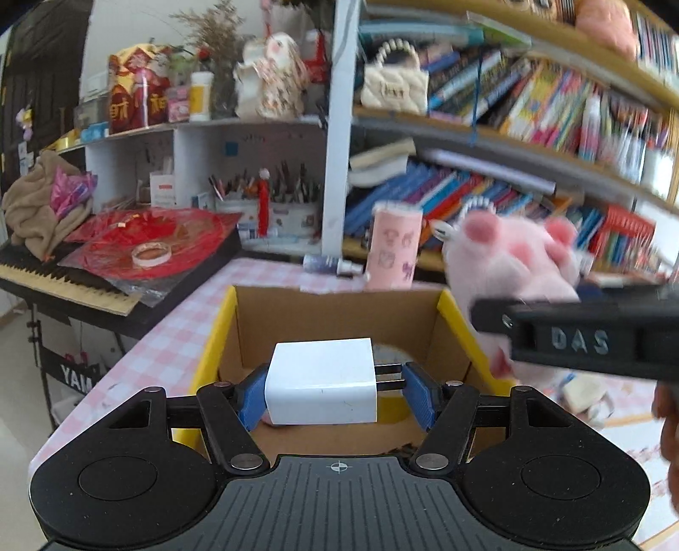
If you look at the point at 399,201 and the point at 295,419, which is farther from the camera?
the point at 399,201

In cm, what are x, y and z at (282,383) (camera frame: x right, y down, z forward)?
(-2.3, 3.5, 11.9)

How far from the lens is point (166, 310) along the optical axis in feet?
1.48

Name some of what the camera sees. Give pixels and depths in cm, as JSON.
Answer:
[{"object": "cardboard box", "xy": [339, 313], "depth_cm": 34.5}]

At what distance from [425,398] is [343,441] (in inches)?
8.72

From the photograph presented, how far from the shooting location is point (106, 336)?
3.179 ft

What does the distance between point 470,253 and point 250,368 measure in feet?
0.98

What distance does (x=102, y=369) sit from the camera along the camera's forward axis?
39.93 inches

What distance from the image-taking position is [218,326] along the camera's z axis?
0.25 metres

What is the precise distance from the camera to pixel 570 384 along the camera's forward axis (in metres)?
0.33

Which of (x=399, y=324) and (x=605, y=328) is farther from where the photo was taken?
(x=399, y=324)

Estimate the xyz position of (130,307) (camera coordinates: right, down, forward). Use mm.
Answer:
(-347, 24, 439)

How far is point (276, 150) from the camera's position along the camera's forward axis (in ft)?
2.75

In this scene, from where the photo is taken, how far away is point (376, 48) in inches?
19.37

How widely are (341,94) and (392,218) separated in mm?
258

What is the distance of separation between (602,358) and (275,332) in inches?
12.60

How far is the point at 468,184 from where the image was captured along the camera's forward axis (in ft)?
2.02

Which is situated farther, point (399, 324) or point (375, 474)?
point (399, 324)
